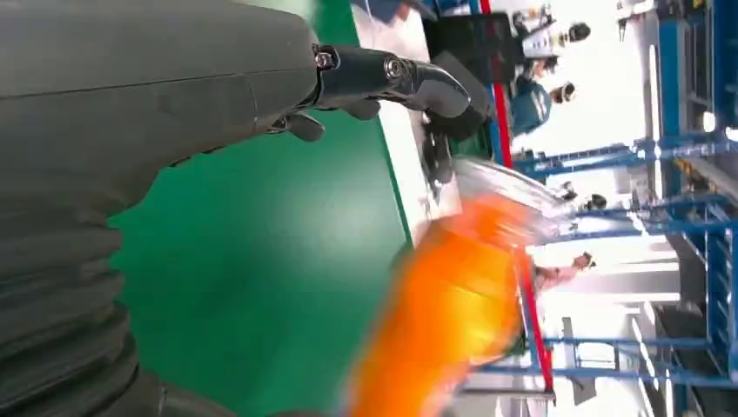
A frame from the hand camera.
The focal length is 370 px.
1. What's the as-the-crow-flies distance from the surface at (119, 262) to the surface at (137, 314)?
approx. 47 mm
2. Does the surface at (119, 262) appear deeper in the image than the surface at (439, 37)?
nope
3. Distance of the surface at (137, 314) from camera < 510 mm?
yep
